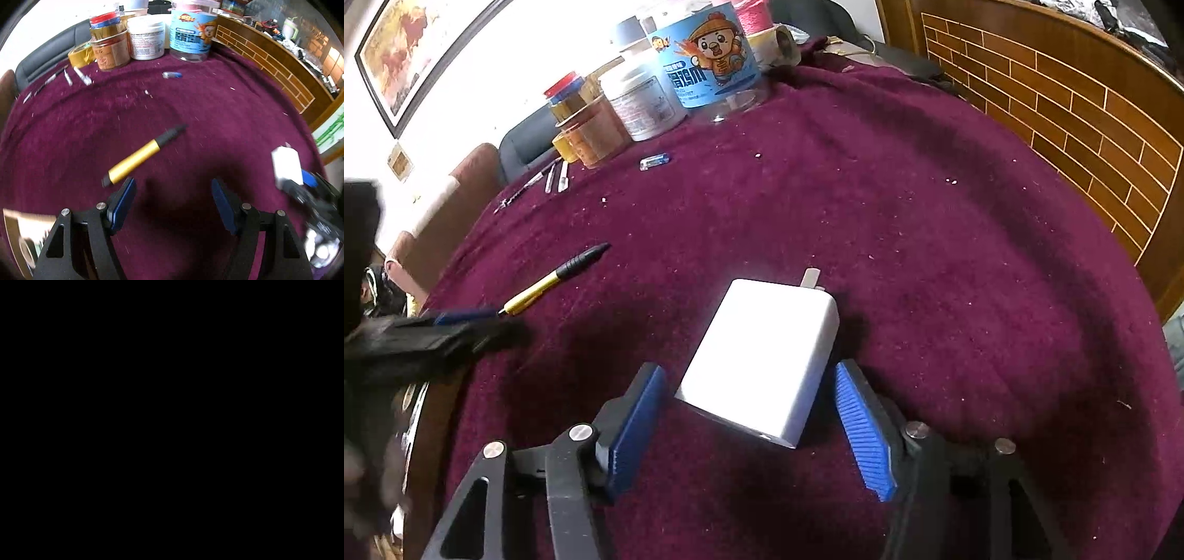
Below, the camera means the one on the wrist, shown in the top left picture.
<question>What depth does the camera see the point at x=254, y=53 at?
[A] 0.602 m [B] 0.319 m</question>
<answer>A</answer>
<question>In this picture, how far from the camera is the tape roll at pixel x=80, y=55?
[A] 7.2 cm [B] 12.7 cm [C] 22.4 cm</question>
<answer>C</answer>
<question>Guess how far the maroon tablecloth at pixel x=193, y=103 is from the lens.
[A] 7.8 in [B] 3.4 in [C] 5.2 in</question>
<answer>A</answer>
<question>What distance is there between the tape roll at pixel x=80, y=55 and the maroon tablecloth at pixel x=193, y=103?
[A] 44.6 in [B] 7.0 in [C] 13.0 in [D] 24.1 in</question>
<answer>C</answer>
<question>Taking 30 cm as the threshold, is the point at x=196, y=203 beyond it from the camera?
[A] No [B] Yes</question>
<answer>A</answer>
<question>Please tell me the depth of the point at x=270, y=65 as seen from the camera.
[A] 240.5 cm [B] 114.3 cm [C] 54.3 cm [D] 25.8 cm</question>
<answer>C</answer>
